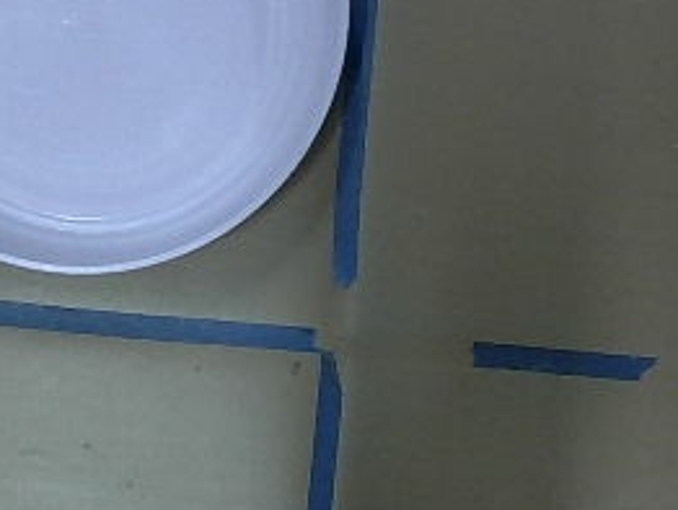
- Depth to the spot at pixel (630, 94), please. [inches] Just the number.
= 19.1
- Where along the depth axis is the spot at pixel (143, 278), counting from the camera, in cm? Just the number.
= 47.9
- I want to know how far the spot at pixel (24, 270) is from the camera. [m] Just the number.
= 0.478
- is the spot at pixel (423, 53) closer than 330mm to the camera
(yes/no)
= no
